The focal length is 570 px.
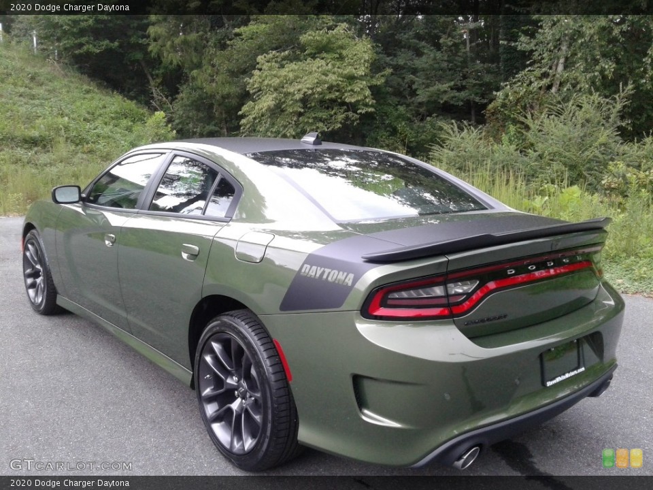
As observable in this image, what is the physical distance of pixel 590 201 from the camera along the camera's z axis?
776cm

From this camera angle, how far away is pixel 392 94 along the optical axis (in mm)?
26516

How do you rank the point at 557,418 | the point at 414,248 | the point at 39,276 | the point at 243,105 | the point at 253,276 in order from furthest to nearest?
the point at 243,105 > the point at 39,276 > the point at 557,418 > the point at 253,276 > the point at 414,248

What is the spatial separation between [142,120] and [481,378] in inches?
1053

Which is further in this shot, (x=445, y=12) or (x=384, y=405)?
(x=445, y=12)

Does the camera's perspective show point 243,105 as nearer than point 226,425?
No

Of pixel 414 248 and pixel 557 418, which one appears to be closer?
pixel 414 248

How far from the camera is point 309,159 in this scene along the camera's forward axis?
322 cm

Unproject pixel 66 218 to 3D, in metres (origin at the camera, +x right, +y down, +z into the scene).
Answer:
(-1.91, -0.20, 4.19)

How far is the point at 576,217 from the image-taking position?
724 centimetres

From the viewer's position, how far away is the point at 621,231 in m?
6.63

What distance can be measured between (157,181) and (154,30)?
3098 cm

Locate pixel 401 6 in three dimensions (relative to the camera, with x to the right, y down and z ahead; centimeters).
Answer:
(409, -1298, 3111)

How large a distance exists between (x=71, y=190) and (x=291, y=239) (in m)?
2.47

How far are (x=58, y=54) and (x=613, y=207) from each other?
105 ft

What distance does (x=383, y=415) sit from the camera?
206 centimetres

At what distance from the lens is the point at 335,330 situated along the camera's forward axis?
6.93 ft

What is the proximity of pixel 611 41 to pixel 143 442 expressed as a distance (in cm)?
1926

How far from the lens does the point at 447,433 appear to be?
2.04 meters

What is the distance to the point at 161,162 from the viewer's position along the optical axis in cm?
350

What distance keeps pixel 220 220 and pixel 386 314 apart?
1.14 m

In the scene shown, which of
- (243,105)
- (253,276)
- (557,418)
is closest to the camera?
(253,276)

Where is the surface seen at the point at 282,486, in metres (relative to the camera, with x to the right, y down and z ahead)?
(-0.19, 1.05, 2.48)
